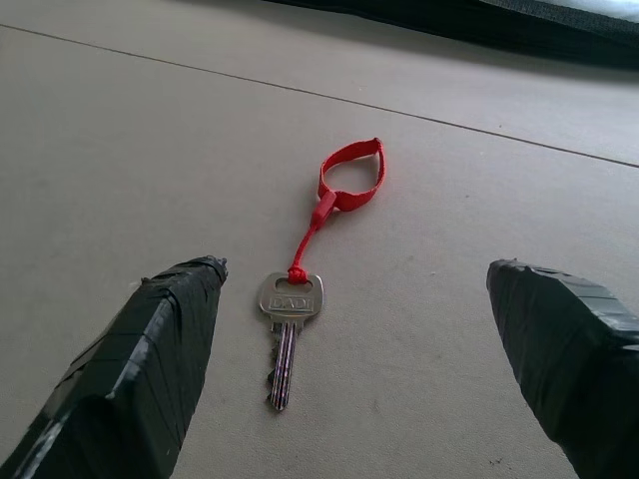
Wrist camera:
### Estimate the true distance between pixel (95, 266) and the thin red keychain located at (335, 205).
5.1 inches.

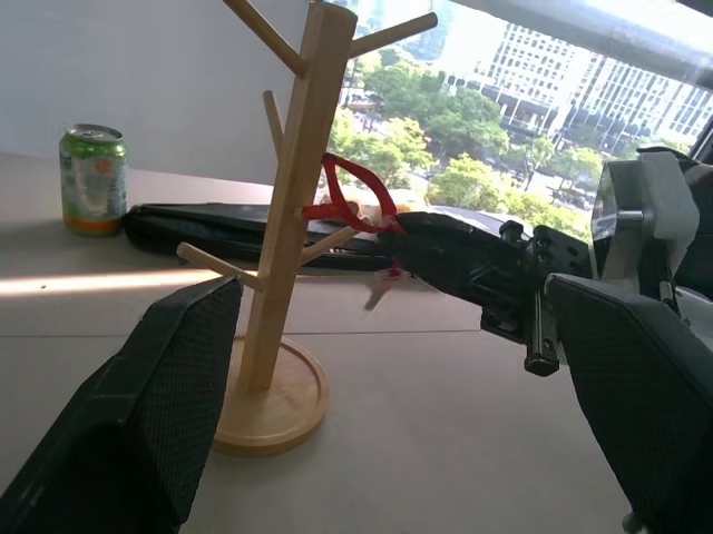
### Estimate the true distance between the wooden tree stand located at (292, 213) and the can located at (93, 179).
12.4 inches.

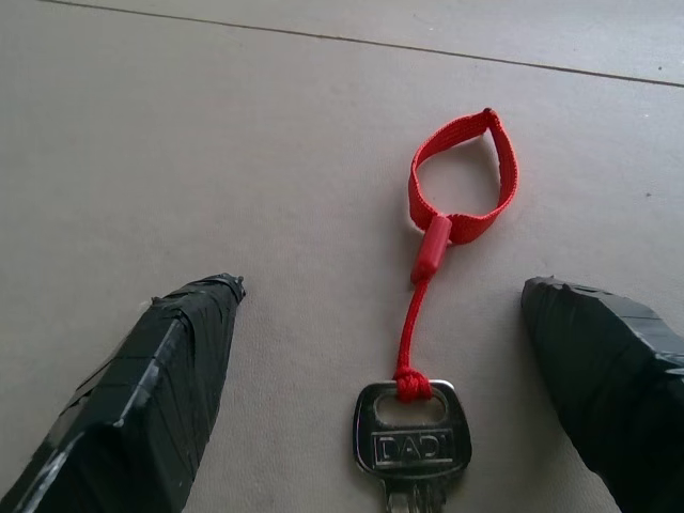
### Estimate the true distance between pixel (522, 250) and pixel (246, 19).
5.9 inches.

